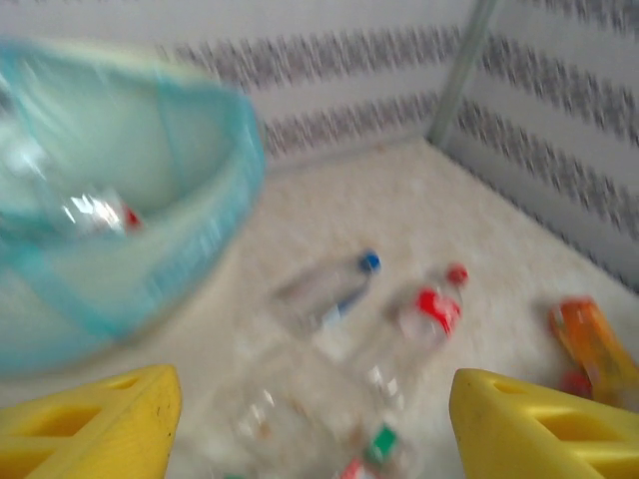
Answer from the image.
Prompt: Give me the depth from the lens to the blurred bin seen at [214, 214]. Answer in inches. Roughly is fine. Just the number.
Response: 9

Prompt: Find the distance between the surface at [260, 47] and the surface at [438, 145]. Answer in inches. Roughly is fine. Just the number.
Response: 21

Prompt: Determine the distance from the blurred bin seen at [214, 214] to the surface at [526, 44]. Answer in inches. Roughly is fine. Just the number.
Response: 30

